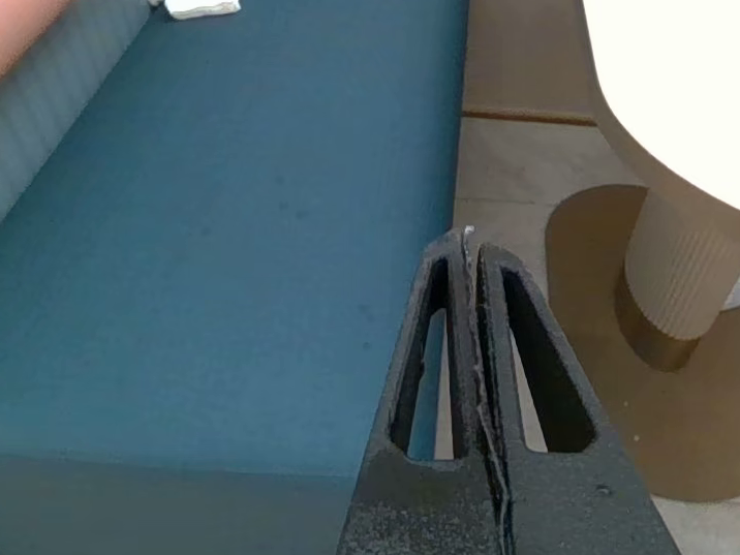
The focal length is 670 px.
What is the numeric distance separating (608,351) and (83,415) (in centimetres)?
90.5

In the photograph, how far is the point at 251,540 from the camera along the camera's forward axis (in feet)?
2.355

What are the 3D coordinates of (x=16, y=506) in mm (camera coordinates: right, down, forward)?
(-368, 239, 720)

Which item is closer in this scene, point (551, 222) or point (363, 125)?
point (363, 125)

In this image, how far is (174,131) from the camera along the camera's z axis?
36.25 inches

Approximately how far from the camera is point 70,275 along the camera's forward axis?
74.9cm

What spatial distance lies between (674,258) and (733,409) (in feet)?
1.040

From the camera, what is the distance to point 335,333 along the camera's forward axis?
0.680 m

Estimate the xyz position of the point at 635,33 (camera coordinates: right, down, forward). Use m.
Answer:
(0.191, -0.176, 0.477)

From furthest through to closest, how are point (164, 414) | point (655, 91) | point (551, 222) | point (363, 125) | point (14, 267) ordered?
point (551, 222)
point (363, 125)
point (14, 267)
point (164, 414)
point (655, 91)

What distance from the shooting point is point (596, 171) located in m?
1.612

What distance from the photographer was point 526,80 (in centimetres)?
169.8

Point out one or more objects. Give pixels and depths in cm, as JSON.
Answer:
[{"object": "table pedestal", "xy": [677, 275], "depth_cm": 103.9}]

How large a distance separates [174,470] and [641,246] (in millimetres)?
847

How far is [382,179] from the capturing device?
0.837m

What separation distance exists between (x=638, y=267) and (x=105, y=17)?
3.064 feet

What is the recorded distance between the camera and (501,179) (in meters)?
1.600
